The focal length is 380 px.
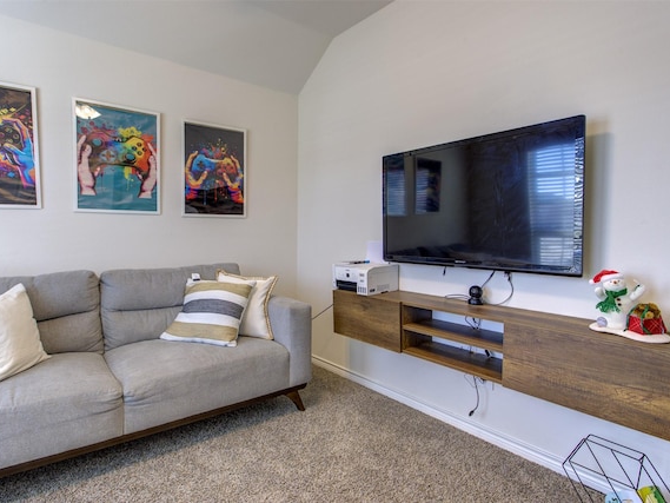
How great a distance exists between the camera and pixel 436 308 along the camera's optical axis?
1.95 metres

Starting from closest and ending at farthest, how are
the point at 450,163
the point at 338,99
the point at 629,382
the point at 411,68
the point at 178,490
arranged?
the point at 629,382 → the point at 178,490 → the point at 450,163 → the point at 411,68 → the point at 338,99

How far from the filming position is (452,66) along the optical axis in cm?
218

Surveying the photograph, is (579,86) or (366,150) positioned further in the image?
(366,150)

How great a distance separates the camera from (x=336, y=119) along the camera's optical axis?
2.97 metres

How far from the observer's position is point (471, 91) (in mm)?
2107

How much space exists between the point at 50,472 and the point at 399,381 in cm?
195

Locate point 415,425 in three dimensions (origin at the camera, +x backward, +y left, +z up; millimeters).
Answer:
(-2195, -462, -1011)

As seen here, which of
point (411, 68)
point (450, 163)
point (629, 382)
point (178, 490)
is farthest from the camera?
point (411, 68)

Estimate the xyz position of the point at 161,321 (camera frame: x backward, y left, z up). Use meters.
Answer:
(-2.39, 1.12, -0.45)

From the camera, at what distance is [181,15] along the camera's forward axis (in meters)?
2.43

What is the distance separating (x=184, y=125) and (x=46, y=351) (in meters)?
1.73

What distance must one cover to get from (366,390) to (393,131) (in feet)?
5.93

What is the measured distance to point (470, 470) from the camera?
5.90 ft

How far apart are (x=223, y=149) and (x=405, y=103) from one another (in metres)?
1.45

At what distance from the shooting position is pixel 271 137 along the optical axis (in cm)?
324

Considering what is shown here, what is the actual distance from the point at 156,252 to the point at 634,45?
2892 millimetres

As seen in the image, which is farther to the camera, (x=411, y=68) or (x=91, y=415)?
(x=411, y=68)

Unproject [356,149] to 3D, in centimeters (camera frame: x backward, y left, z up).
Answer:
(-279, -15, 76)

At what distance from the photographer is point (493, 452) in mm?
1955

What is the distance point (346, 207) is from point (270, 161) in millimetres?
871

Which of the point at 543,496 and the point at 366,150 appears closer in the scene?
the point at 543,496

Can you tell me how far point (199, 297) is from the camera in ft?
7.62
